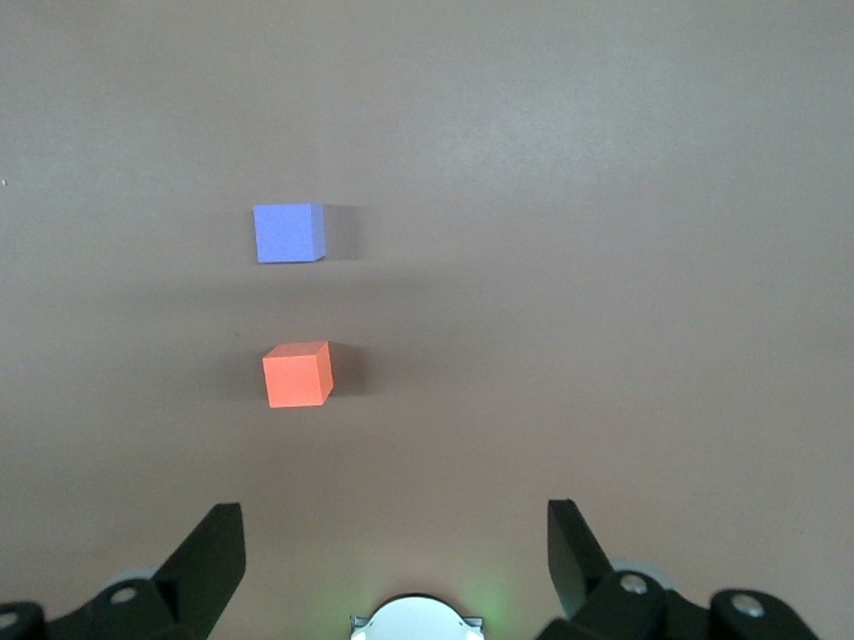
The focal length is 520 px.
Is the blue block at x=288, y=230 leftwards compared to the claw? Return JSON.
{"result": true}
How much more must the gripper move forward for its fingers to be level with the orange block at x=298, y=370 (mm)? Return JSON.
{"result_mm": 416}
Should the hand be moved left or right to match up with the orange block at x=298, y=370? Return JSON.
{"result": "left"}
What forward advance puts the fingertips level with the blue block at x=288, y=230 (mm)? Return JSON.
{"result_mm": 394}
